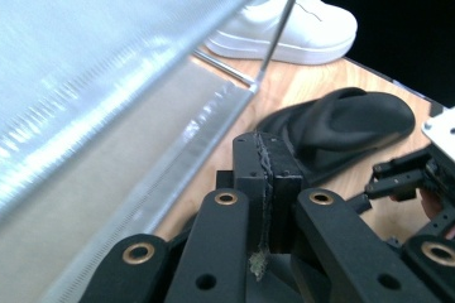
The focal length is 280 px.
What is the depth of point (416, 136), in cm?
42.7
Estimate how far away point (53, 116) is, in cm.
9.6
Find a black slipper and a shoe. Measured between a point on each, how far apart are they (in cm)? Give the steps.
Black slipper: pixel (334, 129), depth ≈ 31.4 cm
Shoe: pixel (316, 39), depth ≈ 43.1 cm
Offset in the image plane ≈ 15.2 cm
Depth offset = 43.1 - 31.4 = 11.7 cm
Distance = √(offset in the image plane² + depth offset²) = √(15.2² + 11.7²) = 19.2 cm
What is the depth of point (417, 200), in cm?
36.1
